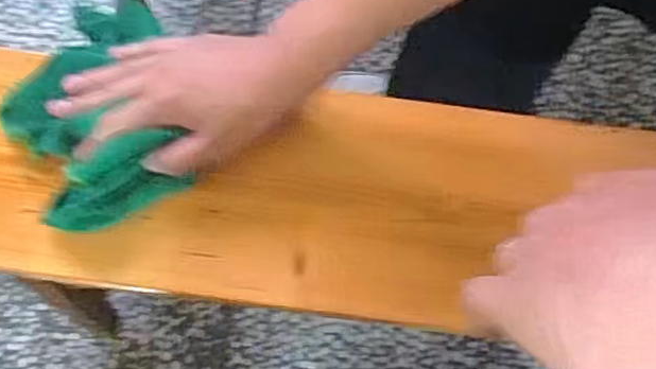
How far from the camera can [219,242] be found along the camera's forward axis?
47.1 cm

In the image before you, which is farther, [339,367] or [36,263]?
[339,367]

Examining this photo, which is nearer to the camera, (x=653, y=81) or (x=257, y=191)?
(x=257, y=191)

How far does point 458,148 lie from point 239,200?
0.551 feet

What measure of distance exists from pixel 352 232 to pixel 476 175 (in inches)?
4.00

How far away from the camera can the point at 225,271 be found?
0.47m

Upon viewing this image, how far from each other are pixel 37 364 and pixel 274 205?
54.9cm

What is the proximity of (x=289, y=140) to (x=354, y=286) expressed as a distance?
0.384ft

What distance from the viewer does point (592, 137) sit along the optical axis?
501 mm

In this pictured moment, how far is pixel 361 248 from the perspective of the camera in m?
0.47

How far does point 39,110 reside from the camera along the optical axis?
47.8 centimetres

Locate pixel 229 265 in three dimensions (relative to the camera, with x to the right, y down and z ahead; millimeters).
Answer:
(-70, 58, 469)

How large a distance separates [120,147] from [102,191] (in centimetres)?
3.2

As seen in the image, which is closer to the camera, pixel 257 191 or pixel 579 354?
pixel 579 354

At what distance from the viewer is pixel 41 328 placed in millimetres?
859

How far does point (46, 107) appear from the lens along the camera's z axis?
0.48 meters

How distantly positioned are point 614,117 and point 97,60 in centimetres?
76.8

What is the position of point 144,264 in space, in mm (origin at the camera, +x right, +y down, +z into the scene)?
(-130, 57, 464)

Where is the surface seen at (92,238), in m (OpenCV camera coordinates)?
(-0.169, 0.038, 0.468)

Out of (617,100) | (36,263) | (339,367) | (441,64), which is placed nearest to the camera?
(36,263)

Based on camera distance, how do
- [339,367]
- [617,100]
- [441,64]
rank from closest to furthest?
[441,64] < [339,367] < [617,100]

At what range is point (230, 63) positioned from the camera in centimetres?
44.6

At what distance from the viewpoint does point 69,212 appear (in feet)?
1.46
